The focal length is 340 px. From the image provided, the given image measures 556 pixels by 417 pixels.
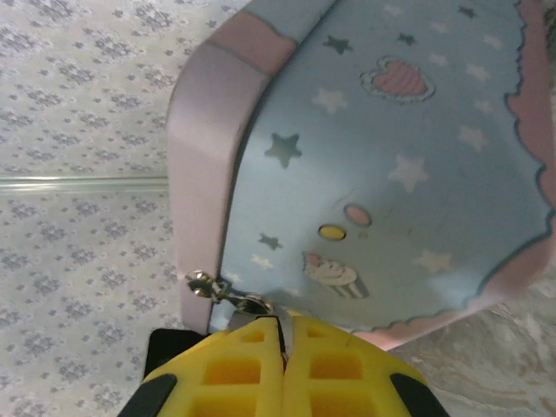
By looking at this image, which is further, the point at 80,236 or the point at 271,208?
the point at 80,236

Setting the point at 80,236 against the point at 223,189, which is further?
the point at 80,236

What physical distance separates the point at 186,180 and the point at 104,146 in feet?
2.448

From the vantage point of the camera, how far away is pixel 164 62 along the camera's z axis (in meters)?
0.555

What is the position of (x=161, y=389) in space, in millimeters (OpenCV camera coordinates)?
(-21, 32, 59)

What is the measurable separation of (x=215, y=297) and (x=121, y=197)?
0.779 metres

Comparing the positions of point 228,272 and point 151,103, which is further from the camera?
point 151,103

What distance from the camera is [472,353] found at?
0.162 meters

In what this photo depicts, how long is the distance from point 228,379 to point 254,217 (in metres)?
0.036

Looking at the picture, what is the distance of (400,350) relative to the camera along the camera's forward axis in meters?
0.219

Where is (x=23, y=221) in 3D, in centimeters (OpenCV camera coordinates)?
(-56.5, 2.9, 74.1)

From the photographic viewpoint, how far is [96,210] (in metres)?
0.790

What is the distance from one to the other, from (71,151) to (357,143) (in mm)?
808

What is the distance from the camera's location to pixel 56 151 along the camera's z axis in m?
0.712

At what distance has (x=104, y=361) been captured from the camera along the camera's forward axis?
66.2 centimetres

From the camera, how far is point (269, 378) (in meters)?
0.062

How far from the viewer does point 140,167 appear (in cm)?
81.3
